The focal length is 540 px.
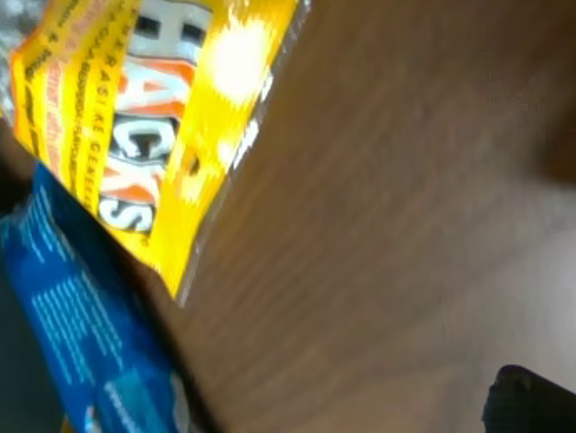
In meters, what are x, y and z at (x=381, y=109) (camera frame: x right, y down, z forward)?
(0.023, -0.027, 0.142)

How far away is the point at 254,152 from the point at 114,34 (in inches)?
2.12

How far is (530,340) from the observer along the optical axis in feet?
0.473

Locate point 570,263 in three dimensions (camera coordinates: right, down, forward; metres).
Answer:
(0.064, 0.011, 0.133)

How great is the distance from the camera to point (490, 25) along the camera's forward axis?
12.3 cm

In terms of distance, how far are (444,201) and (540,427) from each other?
0.227ft

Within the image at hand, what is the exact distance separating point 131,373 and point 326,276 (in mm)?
95

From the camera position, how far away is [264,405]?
0.681 ft

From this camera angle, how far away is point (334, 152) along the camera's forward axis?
0.505 feet

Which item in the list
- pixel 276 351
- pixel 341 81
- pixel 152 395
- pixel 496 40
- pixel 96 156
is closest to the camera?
pixel 496 40

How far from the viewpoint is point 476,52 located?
0.127m

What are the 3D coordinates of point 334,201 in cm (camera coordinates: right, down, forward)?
(1.3, -0.4, 15.9)

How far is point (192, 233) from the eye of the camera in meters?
0.177

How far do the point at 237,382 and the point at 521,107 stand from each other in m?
0.142

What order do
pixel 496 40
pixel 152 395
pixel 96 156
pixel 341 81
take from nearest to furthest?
pixel 496 40
pixel 341 81
pixel 96 156
pixel 152 395

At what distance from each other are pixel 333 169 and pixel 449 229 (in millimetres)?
35

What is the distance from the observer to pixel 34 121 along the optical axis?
166 millimetres

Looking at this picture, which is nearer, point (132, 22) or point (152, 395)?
point (132, 22)

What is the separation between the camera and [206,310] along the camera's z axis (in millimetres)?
206

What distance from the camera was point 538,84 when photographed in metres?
0.123

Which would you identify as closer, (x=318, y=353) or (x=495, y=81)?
(x=495, y=81)

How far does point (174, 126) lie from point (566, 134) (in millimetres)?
100

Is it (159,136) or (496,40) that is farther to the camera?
(159,136)
